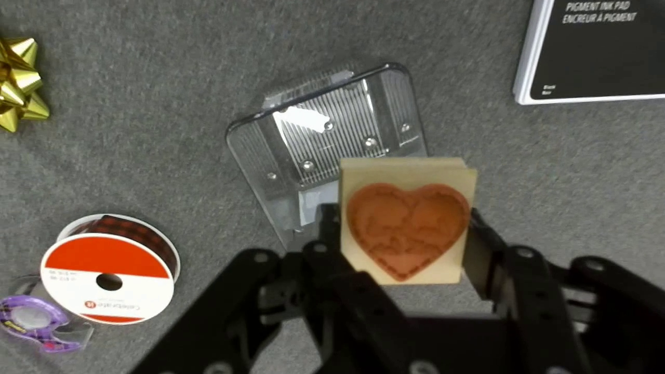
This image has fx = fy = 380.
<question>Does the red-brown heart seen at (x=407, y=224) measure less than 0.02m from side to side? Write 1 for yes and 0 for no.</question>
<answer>0</answer>
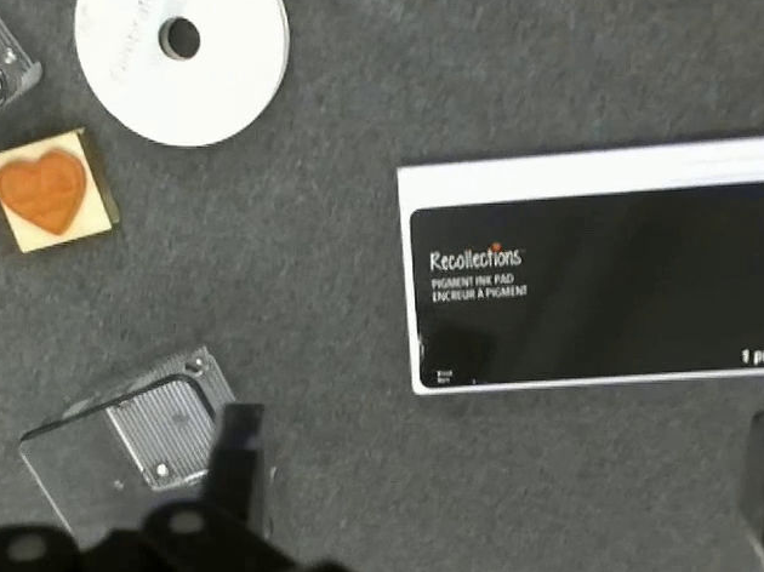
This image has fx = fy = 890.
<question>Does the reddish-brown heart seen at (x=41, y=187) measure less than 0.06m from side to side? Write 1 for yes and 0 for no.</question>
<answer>1</answer>
